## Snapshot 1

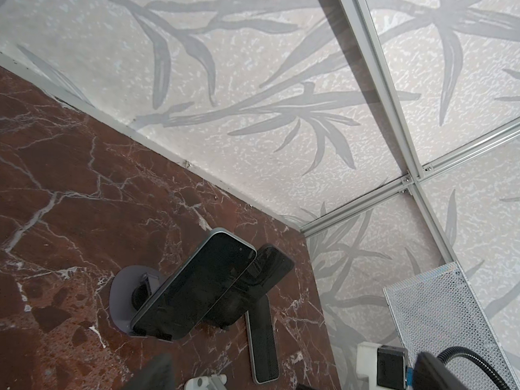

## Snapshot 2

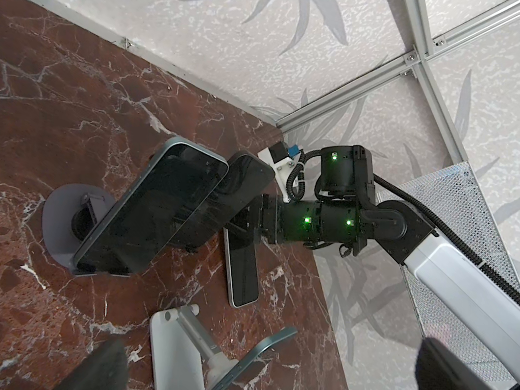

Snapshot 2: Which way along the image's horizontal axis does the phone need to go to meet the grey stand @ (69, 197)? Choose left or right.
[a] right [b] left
[b] left
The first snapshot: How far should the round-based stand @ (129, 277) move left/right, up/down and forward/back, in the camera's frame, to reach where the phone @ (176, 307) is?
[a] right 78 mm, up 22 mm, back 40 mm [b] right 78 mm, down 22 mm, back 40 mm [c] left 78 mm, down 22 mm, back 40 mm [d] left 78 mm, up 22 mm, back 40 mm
[b] right 78 mm, down 22 mm, back 40 mm
